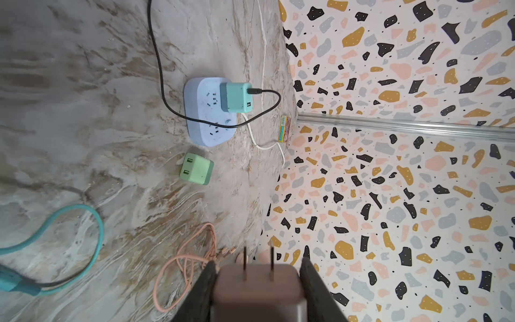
Q: What's the grasp width for the teal adapter at (236, 98) (centimetres)? Number only.
A: 4.9
Q: How wide is the green adapter at (197, 167) where the fingers would close on it (centimetres)? Number only.
A: 4.8
